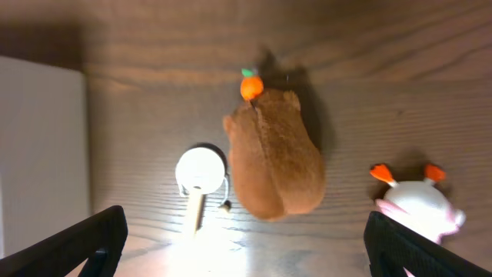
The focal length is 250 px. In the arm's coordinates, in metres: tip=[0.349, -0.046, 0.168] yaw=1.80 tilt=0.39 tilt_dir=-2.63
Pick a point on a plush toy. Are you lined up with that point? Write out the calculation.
Plush toy: pixel (275, 160)
Where the gripper would land: (258, 174)
Error right in the image ≈ 0.013 m
Error up in the image ≈ 0.012 m
Image right, in the arm's axes = (cos(yaw), sin(yaw)) = (cos(1.80), sin(1.80)) = (-0.227, 0.974)
Image up, in the arm's axes = (-sin(yaw), cos(yaw)) = (-0.974, -0.227)
Move = error right × image right + error up × image up = 0.013 × (-0.227, 0.974) + 0.012 × (-0.974, -0.227) = (-0.015, 0.010) m
New position = tip + move = (0.349, -0.046) + (-0.015, 0.010) = (0.334, -0.036) m
Length of the move = √((-0.015)² + 0.010²) = 0.018 m
Lined up (within 0.02 m)? 0.018 < 0.02, so yes
